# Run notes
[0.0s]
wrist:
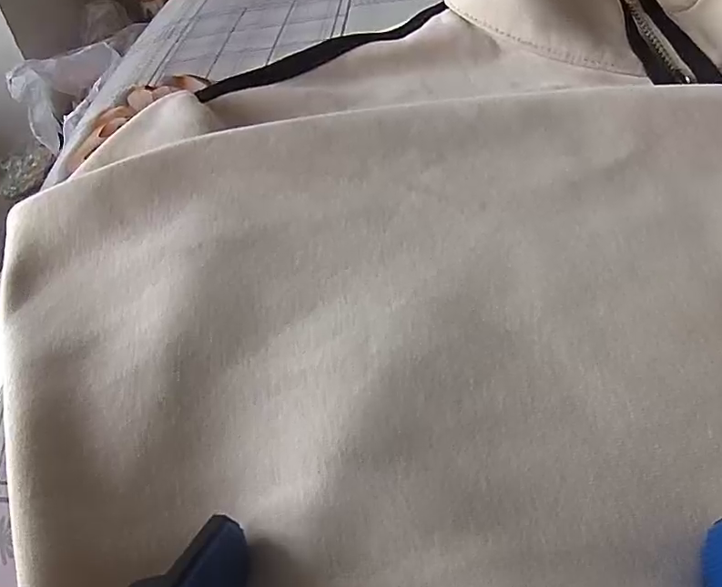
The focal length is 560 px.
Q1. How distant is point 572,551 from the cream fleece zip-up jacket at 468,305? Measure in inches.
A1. 2.6

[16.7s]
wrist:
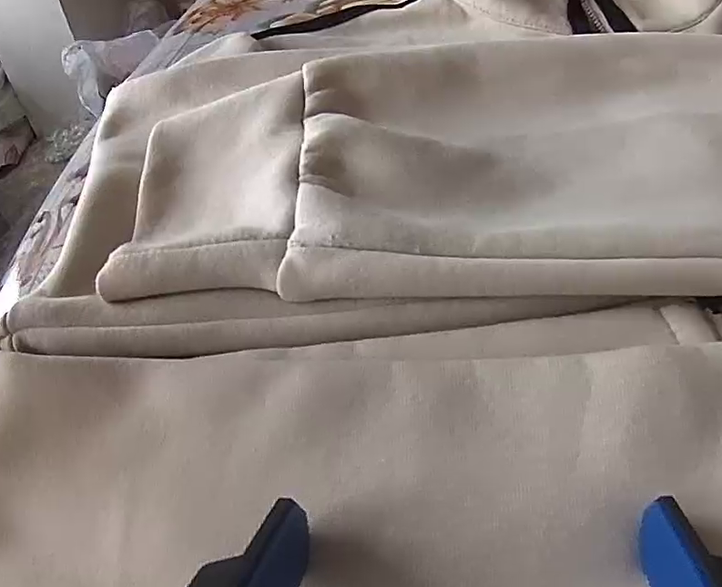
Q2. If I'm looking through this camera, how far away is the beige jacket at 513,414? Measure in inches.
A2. 4.8

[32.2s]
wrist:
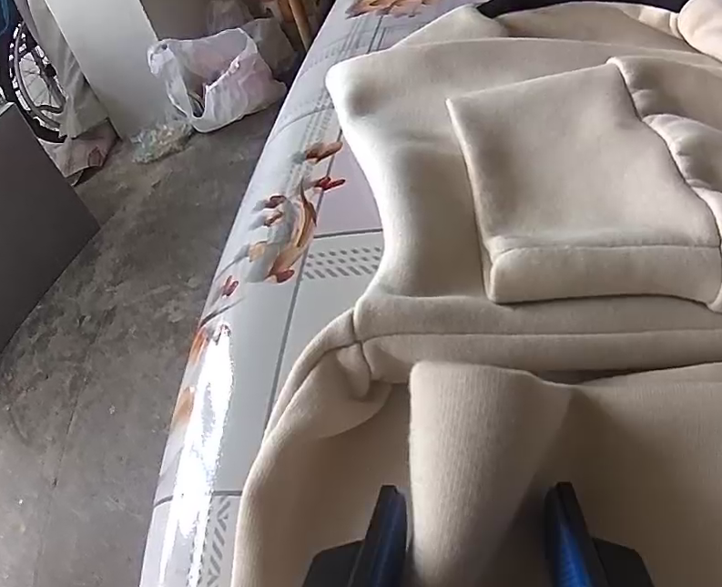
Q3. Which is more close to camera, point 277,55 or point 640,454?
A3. point 640,454

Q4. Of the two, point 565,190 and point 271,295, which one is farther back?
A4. point 271,295

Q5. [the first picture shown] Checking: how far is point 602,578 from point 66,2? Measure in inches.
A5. 63.4

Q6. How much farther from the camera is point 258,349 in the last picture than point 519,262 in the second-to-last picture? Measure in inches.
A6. 1.7

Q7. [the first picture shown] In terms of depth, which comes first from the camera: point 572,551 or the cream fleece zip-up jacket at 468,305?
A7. point 572,551

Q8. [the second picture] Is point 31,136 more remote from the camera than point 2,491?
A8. yes

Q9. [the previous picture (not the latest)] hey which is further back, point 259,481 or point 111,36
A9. point 111,36

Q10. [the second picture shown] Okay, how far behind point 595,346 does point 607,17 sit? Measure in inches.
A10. 5.2

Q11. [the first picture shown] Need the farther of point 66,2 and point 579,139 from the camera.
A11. point 66,2

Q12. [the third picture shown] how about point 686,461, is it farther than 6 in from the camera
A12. no

